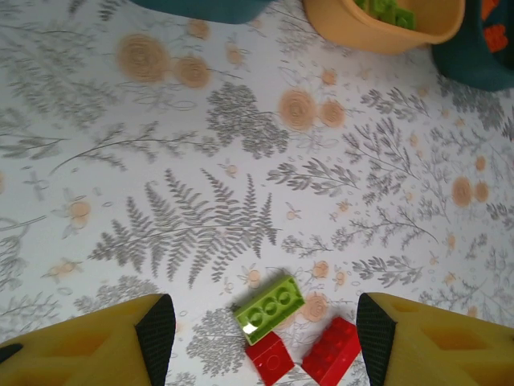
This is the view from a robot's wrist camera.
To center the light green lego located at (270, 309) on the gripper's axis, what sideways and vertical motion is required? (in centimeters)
Shift 0.7 centimeters right and 14.9 centimeters down.
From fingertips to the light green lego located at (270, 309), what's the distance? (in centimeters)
20.6 centimeters, roughly.
